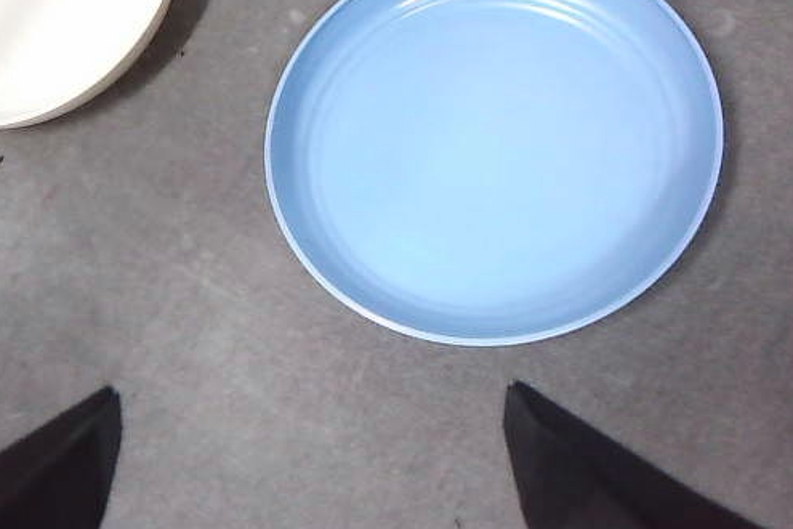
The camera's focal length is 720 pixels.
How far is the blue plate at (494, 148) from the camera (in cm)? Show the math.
Physical size ≈ 20.0 cm
Edges: (266, 143), (721, 143)
Size in the image = 721 - 266 = 455 px
Depth = focal length * physical size / size in the image = 720 * 20.0 / 455 = 31.6 cm
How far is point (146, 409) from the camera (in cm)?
35.0
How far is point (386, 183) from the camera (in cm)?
35.2
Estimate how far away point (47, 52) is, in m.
0.424
